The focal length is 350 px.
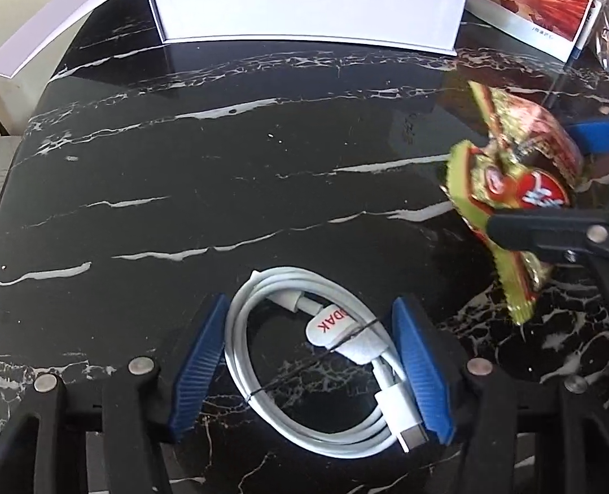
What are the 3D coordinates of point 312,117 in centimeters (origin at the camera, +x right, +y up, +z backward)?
(0.4, 7.0, -17.8)

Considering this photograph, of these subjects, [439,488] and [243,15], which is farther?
[243,15]

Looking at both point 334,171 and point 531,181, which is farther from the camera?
point 334,171

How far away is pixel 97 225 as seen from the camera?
148mm

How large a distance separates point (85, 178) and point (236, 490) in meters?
0.17

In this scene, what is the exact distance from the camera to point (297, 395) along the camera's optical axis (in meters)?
0.12

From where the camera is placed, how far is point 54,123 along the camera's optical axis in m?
0.18

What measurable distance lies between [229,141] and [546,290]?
0.570 feet

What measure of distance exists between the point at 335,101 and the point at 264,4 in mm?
93

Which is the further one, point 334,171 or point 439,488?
point 334,171

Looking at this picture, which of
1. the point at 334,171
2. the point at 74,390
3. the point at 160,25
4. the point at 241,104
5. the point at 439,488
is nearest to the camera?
the point at 74,390

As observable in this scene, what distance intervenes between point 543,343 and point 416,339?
0.08 metres

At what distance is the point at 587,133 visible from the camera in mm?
120

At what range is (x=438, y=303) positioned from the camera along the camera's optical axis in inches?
5.17

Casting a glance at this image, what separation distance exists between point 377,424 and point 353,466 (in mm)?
19

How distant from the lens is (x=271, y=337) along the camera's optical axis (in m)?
0.13

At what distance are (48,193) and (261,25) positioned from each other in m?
0.18

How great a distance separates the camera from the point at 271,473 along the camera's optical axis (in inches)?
4.08

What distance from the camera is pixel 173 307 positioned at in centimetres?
13.2

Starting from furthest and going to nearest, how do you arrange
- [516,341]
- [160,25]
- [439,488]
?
[160,25], [516,341], [439,488]

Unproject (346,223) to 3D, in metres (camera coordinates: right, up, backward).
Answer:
(0.018, 0.010, -0.149)

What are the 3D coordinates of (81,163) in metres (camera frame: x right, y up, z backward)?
(-0.130, 0.044, -0.167)

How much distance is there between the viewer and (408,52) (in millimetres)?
211
